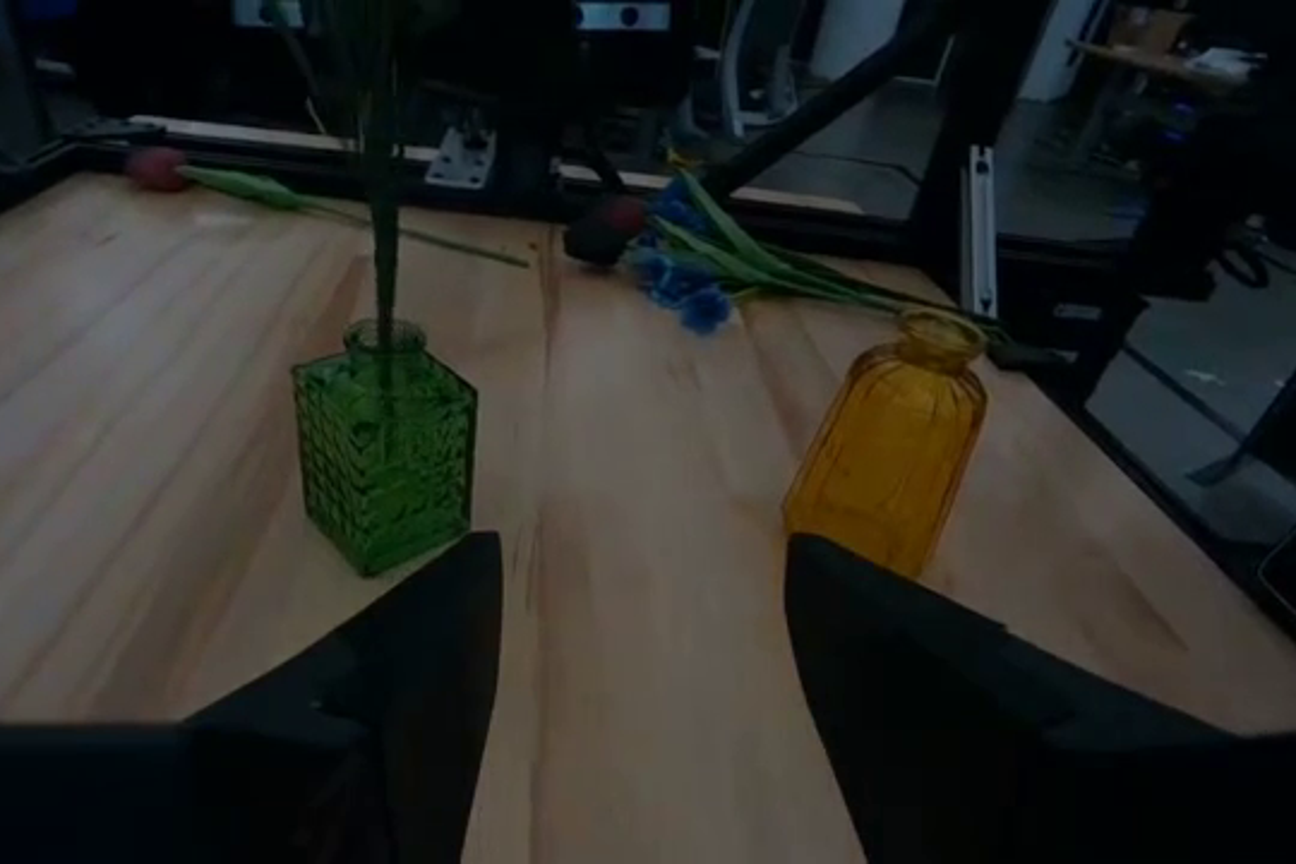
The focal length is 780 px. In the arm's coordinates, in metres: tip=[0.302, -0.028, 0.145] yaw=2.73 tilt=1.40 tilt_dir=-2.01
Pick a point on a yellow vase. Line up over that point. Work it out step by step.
Yellow vase: at (877, 481)
Going straight down, the gripper lands: below the image
Offset right in the image ~ 0.122 m
Offset up in the image ~ 0.180 m
Image right, in the arm's axes = (cos(yaw), sin(yaw)) = (cos(2.73), sin(2.73)) = (-0.916, 0.400)
Image up, in the arm's axes = (-sin(yaw), cos(yaw)) = (-0.400, -0.916)
Move = offset right * image right + offset up * image up = 0.122 * (-0.916, 0.400) + 0.180 * (-0.400, -0.916) = (-0.184, -0.116) m
Target = tip + move = (0.302, -0.028) + (-0.184, -0.116) = (0.118, -0.144) m
Distance to move = sqrt((-0.184)**2 + (-0.116)**2) = 0.218 m
Lined up to begin with (within 0.02 m)? 0.218 >= 0.02, so no
